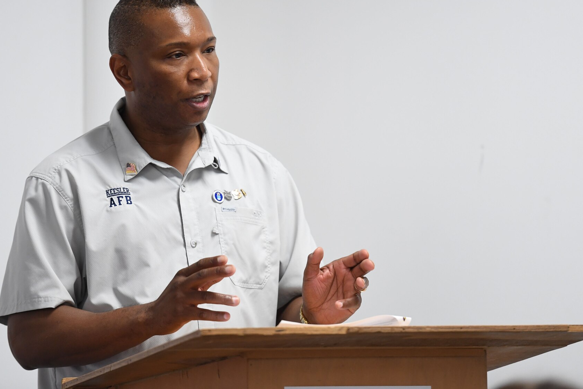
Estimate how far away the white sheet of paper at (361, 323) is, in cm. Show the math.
Edge pixels: (281, 320), (411, 320)
Real size: about 20.1 cm
Size in pixels = 411 - 281 = 130 px
Focal length: about 3130 px
Distance = focal length * real size / size in pixels = 3130 * 20.1 / 130 = 483.9 cm
